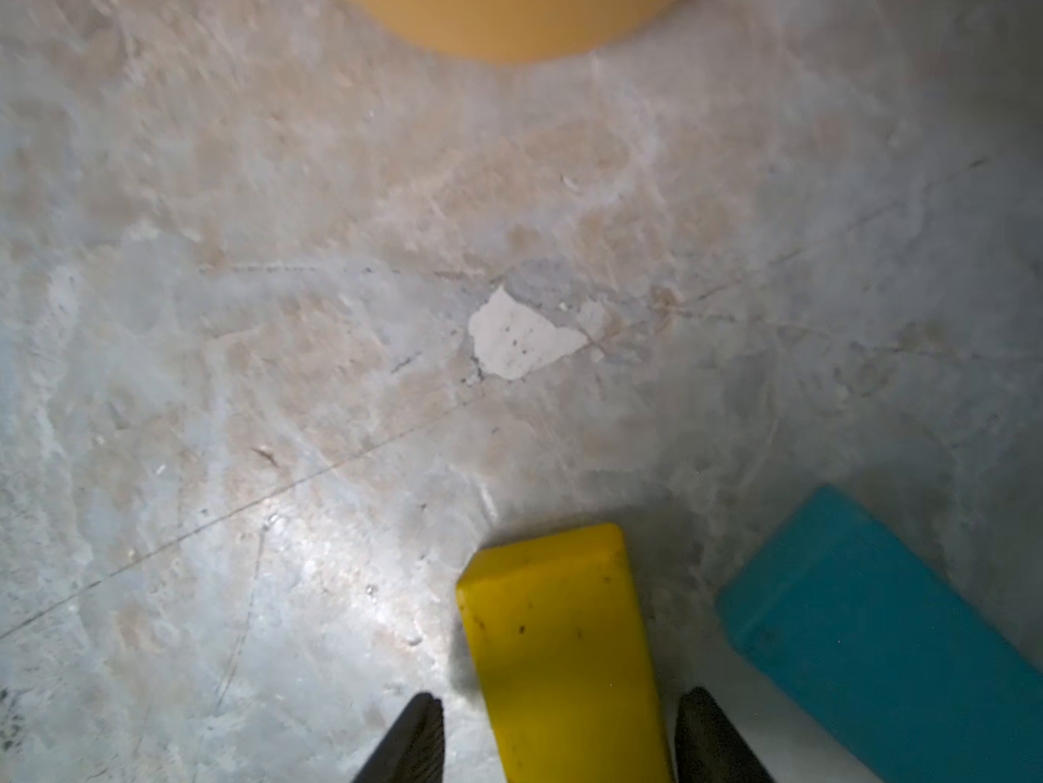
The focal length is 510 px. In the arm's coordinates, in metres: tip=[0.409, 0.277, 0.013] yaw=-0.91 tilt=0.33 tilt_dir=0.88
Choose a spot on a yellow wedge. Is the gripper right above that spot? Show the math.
Yellow wedge: pixel (564, 645)
Where the gripper would land: (546, 719)
Error right in the image ≈ 0.004 m
Error up in the image ≈ 0.018 m
Image right, in the arm's axes = (cos(yaw), sin(yaw)) = (cos(-0.91), sin(-0.91)) = (0.614, -0.790)
Image up, in the arm's axes = (-sin(yaw), cos(yaw)) = (0.790, 0.614)
Move = error right · image right + error up · image up = 0.004 · (0.614, -0.790) + 0.018 · (0.790, 0.614) = (0.017, 0.008) m
New position = tip + move = (0.409, 0.277) + (0.017, 0.008) = (0.426, 0.285) m
Length of the move = √(0.017² + 0.008²) = 0.019 m
Lined up (within 0.02 m)? 0.019 < 0.02, so yes
